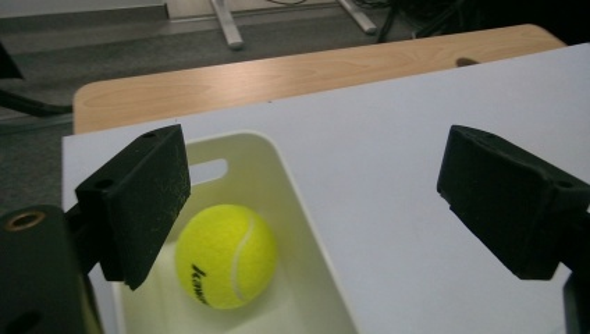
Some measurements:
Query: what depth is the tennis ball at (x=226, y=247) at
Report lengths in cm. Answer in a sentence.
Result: Seen from the camera, the tennis ball at (x=226, y=247) lies at a depth of 17.6cm.
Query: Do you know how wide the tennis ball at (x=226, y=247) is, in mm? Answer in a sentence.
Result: To grasp the tennis ball at (x=226, y=247), the gripper must open about 62mm.
